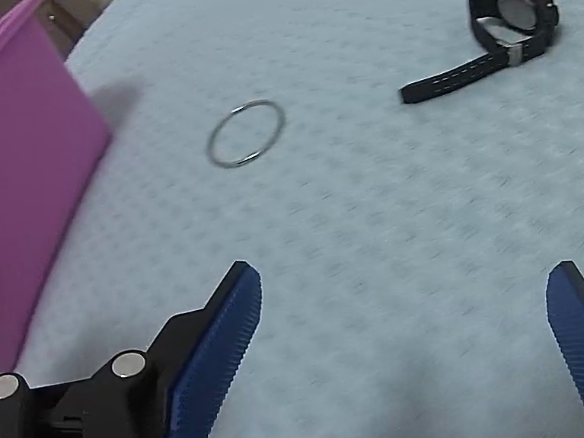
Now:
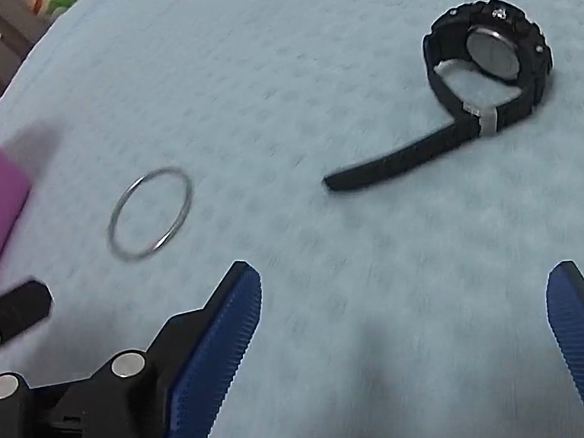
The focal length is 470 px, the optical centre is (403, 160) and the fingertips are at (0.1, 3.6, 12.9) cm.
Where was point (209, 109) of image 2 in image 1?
[291, 59]
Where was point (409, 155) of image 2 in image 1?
[459, 76]
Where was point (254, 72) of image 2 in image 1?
[329, 31]
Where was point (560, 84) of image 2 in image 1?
[566, 33]
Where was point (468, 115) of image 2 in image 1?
[501, 47]
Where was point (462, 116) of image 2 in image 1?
[496, 49]
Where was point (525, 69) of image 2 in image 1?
[540, 20]
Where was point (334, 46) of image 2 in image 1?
[395, 11]
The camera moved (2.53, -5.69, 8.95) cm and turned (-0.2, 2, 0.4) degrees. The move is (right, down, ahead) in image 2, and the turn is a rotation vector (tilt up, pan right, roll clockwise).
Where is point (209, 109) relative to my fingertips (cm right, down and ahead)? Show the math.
Match in image 1: (291, 59)
Lens distortion: too large to triangulate
Depth by eye ≈ 32.6 cm
Right of the camera ≈ -14.5 cm
Down from the camera ≈ -3.8 cm
Offset = (right, down, depth) − fingertips = (-14.5, -3.8, 32.6) − (0.1, 3.6, 12.9) = (-14.6, -7.4, 19.7) cm
Between the fingers? no
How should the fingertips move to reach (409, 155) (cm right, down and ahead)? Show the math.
Match in image 1: (459, 76)
Lens distortion: small
Corrected for the turn = (459, 76) rotated by (0.2, -2, -0.4) degrees = (442, 74)
Disparity in y = 74 − 155 = -81 px
Pixels from centre = 74 − 160 = -86 px
Depth = (focal length × move down − pixels from centre × move ahead) ÷ disparity = (470 × (-5.69) − (-86) × 8.95) ÷ (-81) = (-2674.3 − (-769.7)) ÷ (-81) = -1904.6 ÷ (-81) = 23.5 cm
Right of the camera = (x − centre x) × depth ÷ focal length = (409 − 403) × 23.5 ÷ 470 = 0.3 cm
Down from the camera = (y − centre y) × depth ÷ focal length = (155 − 160) × 23.5 ÷ 470 = -0.2 cm
Offset = (right, down, depth) − fingertips = (0.3, -0.2, 23.5) − (0.1, 3.6, 12.9) = (0.2, -3.8, 10.6) cm
Between the fingers? no
